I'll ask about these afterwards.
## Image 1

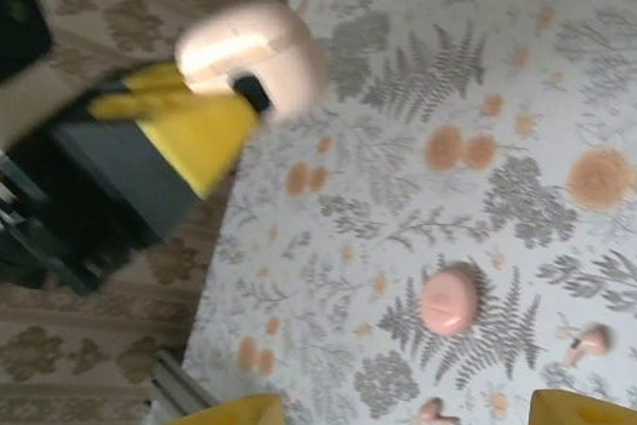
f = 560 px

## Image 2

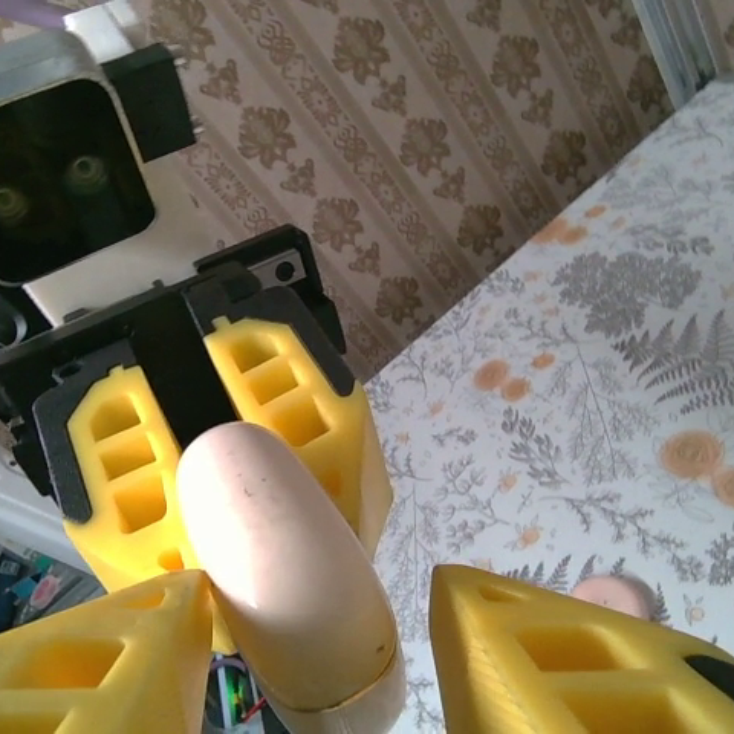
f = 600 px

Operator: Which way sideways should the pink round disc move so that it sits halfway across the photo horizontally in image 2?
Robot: left
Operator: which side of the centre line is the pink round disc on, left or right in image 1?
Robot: right
